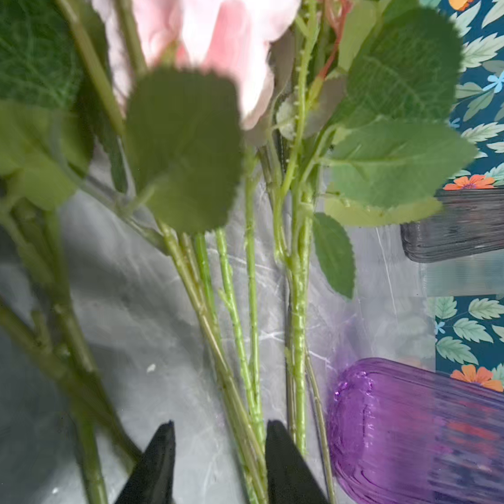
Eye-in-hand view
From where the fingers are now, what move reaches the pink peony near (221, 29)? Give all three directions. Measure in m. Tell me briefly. Head 0.001 m right, 0.104 m up and 0.031 m forward.
